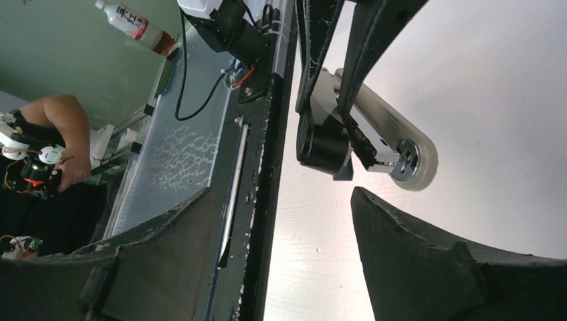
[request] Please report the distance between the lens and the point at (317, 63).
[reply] Somewhere near 16.1 cm.
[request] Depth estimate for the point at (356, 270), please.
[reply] It's about 27.6 cm away.
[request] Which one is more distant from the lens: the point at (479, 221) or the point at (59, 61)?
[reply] I think the point at (59, 61).
